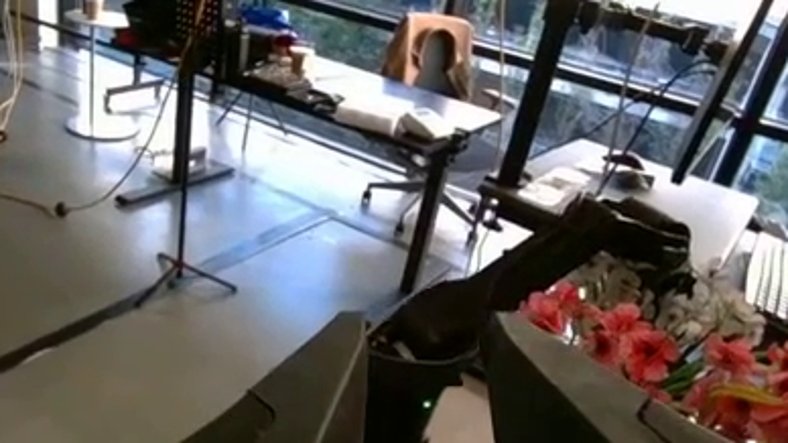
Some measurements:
What left-right and up-down translation of the end effector aligns it with the red-budded flower at (730, 354), leaving depth alone? right: 24.0 cm; down: 16.8 cm
